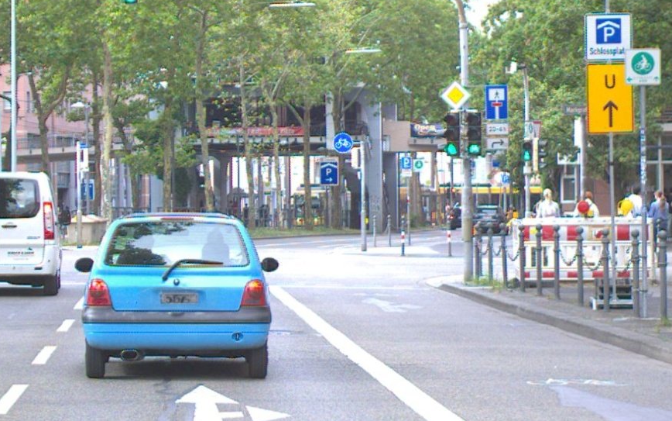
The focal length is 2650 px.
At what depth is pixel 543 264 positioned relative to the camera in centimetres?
4265

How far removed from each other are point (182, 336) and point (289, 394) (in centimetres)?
177

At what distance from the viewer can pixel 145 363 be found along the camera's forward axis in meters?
23.1

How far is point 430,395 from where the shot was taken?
1948 centimetres

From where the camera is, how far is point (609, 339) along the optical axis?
27703 mm

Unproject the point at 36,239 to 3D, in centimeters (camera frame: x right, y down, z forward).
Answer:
(-464, 44, 4092)

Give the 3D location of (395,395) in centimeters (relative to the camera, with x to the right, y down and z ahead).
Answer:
(44, 135, 1954)

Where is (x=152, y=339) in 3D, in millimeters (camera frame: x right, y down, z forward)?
(-1481, 1040, 21401)

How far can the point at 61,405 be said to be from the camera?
1841cm

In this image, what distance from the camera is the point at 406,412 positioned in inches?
724

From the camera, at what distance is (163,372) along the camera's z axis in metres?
22.1

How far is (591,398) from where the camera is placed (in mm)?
19834

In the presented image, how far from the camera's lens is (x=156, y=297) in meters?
21.4
